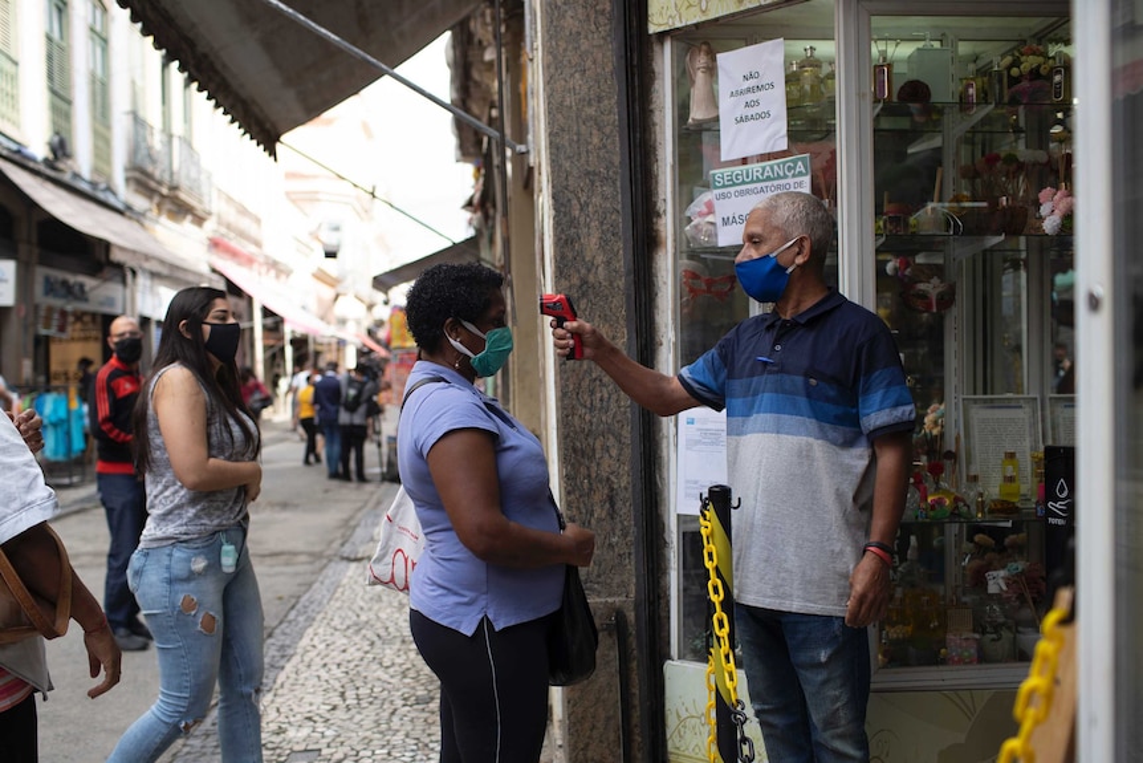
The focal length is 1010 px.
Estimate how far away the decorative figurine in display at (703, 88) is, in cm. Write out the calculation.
Endpoints: (699, 43), (703, 122)
True size ≈ 28.9 cm
Size in the image = √((703 − 699)² + (122 − 43)²) = 79 px
Distance = focal length × true size / size in the image = 1010 × 28.9 / 79 = 369.5 cm
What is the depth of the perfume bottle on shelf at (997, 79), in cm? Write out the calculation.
Endpoints: (997, 59), (999, 104)
True size ≈ 16.8 cm
Size in the image = √((999 − 997)² + (104 − 59)²) = 45 px
Distance = focal length × true size / size in the image = 1010 × 16.8 / 45 = 377.1 cm
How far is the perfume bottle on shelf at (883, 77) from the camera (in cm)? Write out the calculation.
Endpoints: (882, 57), (882, 102)
True size ≈ 15.4 cm
Size in the image = 102 − 57 = 45 px
Distance = focal length × true size / size in the image = 1010 × 15.4 / 45 = 345.6 cm
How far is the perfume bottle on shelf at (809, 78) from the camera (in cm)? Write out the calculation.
Endpoints: (808, 45), (812, 104)
True size ≈ 20.4 cm
Size in the image = √((812 − 808)² + (104 − 45)²) = 59 px
Distance = focal length × true size / size in the image = 1010 × 20.4 / 59 = 349.2 cm
